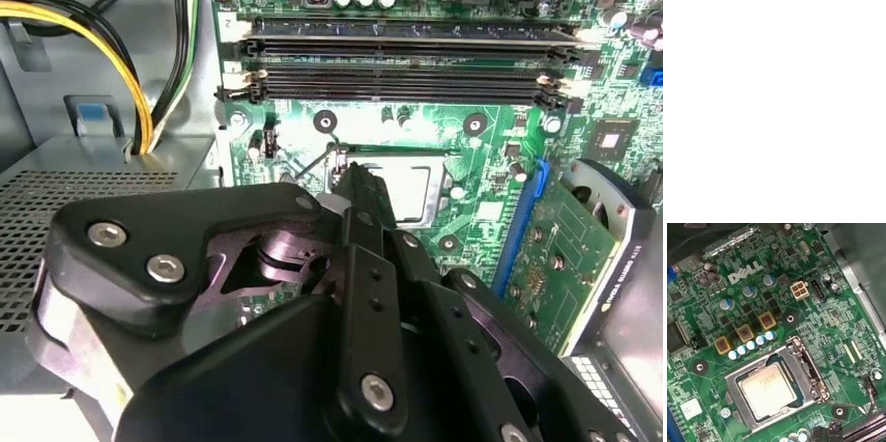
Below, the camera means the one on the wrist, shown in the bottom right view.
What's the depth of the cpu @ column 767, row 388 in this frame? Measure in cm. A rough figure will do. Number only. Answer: 22
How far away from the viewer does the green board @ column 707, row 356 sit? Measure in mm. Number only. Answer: 226
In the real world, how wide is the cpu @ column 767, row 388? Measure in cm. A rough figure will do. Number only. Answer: 3
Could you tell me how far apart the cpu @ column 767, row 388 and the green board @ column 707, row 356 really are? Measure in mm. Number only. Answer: 50
